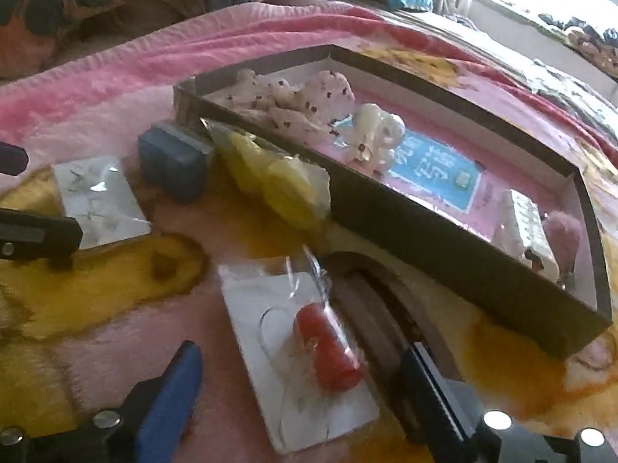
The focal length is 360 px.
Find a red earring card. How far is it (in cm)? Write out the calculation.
Pixel: (311, 348)
Edge pixels: (244, 363), (342, 330)
Apparent size = √((342 - 244)² + (363 - 330)²) = 103 px
True size ≈ 3.6 cm
Distance = focal length × true size / apparent size = 360 × 3.6 / 103 = 12.6 cm
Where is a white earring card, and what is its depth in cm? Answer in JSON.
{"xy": [100, 200], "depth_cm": 15.6}
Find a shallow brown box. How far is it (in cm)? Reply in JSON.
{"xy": [427, 232], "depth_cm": 16.6}
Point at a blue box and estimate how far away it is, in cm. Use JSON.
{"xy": [176, 160], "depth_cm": 16.7}
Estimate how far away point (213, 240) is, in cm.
17.1
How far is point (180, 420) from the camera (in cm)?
8.8
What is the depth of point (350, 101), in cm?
24.0
